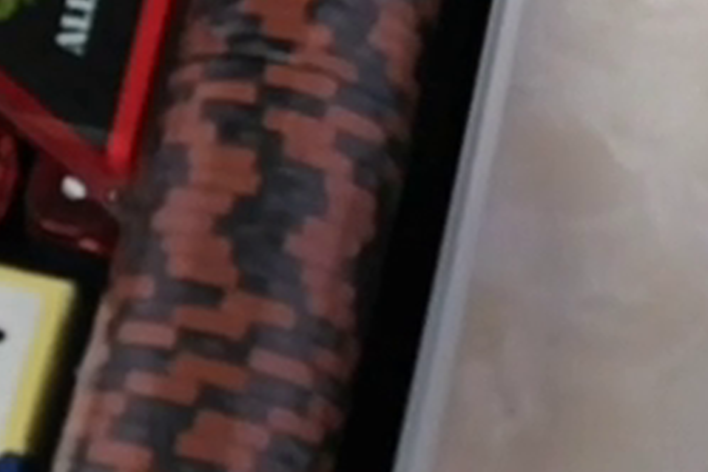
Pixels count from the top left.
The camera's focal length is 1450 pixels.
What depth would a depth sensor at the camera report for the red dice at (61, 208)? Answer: The depth is 227mm.
